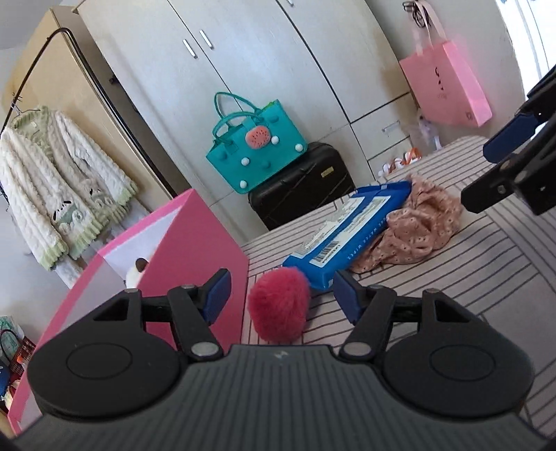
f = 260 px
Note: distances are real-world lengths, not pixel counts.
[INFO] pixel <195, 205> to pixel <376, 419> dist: 24.6 cm
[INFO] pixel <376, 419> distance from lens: 3.4 cm
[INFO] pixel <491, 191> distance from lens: 10.8 cm
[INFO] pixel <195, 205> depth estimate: 25.3 cm
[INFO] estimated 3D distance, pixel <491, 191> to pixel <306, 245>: 17.0 cm
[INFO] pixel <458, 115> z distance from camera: 62.4 cm
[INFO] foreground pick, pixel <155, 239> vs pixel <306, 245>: Pixel <306, 245>
